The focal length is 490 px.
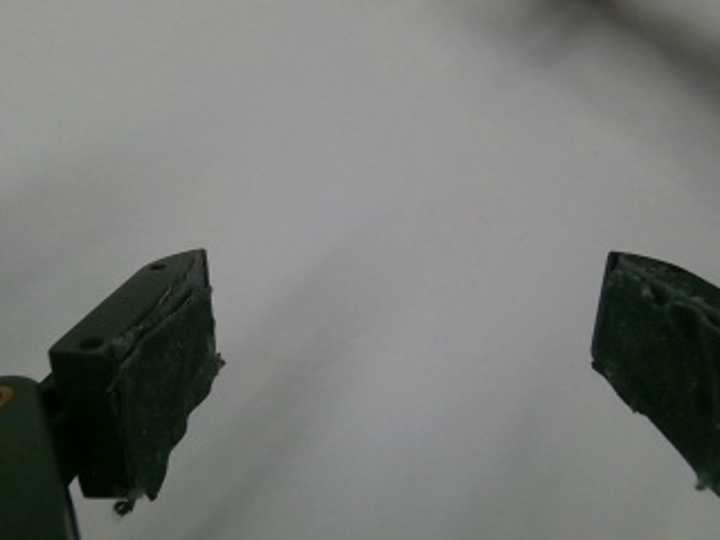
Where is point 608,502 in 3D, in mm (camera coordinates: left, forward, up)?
(-85, 167, -80)

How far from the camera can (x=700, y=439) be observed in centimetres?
7.4

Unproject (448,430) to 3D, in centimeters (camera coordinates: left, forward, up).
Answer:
(-3.0, 16.4, -5.4)

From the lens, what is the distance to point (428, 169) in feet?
0.713

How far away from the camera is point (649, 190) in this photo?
25.0cm

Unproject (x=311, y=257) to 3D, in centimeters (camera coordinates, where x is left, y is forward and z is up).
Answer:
(1.8, 18.2, 0.5)

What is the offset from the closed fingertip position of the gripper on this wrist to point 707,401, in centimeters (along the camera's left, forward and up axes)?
(-4.3, -3.9, -1.8)

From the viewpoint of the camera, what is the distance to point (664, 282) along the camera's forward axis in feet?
0.266

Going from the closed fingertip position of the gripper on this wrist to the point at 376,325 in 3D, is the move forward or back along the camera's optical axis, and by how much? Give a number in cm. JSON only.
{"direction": "forward", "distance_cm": 6.4}

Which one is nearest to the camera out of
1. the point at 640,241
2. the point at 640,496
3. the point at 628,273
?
the point at 628,273

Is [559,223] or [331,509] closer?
[331,509]

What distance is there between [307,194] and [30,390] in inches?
5.50

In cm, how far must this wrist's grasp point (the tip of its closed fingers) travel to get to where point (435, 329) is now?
7.5

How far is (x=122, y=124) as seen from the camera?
0.617 ft

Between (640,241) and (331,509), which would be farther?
(640,241)

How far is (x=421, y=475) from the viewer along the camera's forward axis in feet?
0.509

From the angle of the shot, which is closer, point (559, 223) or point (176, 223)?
point (176, 223)

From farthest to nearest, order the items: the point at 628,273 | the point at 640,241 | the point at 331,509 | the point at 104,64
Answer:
the point at 640,241 > the point at 104,64 > the point at 331,509 > the point at 628,273

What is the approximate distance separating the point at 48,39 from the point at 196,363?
187 mm

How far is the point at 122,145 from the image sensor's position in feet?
0.603

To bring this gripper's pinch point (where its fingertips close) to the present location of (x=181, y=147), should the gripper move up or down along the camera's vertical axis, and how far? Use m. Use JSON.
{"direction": "up", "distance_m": 0.050}

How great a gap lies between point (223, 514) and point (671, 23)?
40.5 centimetres

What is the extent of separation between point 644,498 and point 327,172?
16.9cm

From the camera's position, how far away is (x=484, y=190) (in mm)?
220

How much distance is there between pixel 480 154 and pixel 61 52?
0.185 meters

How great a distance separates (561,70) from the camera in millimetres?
279

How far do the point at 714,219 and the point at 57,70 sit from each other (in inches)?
12.37
